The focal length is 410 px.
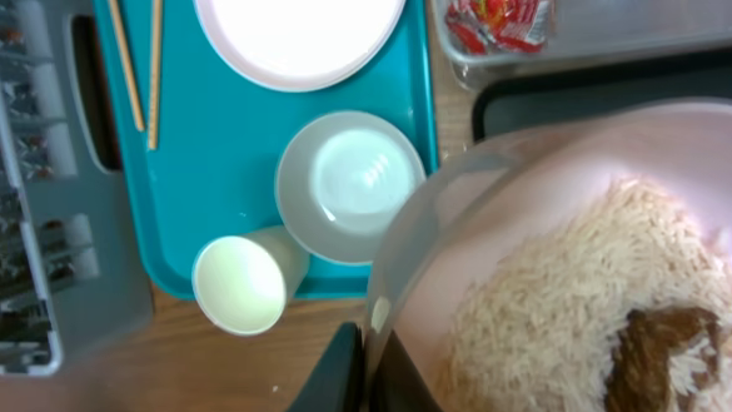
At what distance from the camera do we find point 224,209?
0.394 meters

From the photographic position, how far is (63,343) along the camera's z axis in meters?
0.347

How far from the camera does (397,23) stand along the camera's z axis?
32.5 centimetres

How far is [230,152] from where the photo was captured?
1.251 feet

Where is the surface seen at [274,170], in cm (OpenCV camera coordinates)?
(-8.4, -3.2, 37.4)

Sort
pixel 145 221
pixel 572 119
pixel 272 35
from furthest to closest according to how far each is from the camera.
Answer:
pixel 145 221 > pixel 272 35 > pixel 572 119

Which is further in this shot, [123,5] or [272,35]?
[123,5]

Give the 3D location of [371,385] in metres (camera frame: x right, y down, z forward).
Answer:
(0.001, 0.033, 0.075)

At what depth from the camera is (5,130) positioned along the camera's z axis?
1.035 feet

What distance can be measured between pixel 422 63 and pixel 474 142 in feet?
0.249

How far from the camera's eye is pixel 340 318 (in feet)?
1.283

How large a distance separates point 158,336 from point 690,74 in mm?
541

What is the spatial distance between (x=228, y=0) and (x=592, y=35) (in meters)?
0.294

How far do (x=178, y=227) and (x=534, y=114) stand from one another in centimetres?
34.9

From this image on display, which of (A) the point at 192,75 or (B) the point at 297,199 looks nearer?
(B) the point at 297,199

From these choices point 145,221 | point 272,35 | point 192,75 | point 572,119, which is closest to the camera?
point 572,119

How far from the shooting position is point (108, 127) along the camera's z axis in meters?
0.400

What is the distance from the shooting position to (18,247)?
42.8 centimetres

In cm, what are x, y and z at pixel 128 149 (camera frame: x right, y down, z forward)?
(-23.4, -5.5, 39.5)

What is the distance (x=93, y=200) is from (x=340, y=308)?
0.255 meters

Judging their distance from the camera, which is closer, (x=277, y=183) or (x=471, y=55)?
(x=471, y=55)

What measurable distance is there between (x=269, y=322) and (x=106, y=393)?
1.062ft

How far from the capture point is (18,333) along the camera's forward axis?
43.1 centimetres
